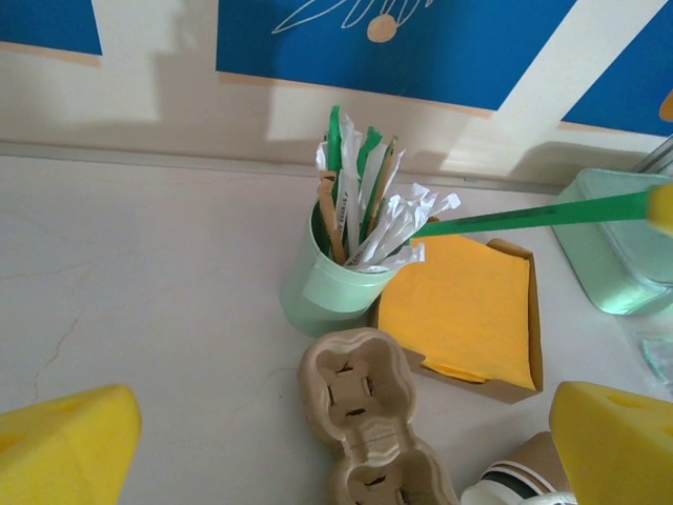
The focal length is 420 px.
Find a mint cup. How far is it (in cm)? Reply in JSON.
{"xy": [326, 297], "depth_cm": 41.3}
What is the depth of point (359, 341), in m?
0.422
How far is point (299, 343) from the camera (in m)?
0.482
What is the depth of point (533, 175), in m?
0.785
